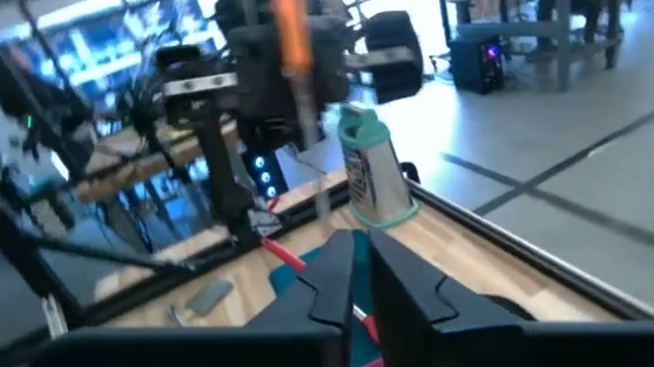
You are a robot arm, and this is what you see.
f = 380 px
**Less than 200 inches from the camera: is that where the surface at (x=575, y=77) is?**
Yes.

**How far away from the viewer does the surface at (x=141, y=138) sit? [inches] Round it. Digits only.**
75

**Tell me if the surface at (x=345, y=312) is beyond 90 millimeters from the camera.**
No.

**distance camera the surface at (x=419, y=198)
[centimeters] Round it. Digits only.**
84

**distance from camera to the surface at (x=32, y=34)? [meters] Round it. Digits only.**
2.32

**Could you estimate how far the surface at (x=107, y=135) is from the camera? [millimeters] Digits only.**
2177

